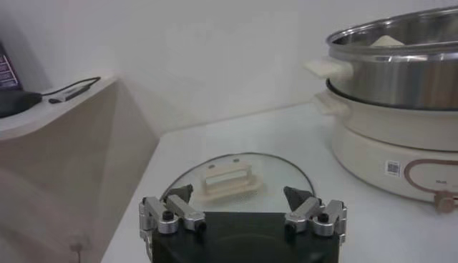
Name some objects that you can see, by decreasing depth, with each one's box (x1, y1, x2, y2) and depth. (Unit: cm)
1. black computer mouse: [0, 90, 42, 118]; 46.1 cm
2. glass pot lid: [161, 152, 315, 213]; 39.3 cm
3. white electric cooker: [306, 6, 458, 212]; 28.4 cm
4. stainless steel steamer pot: [321, 6, 458, 111]; 25.6 cm

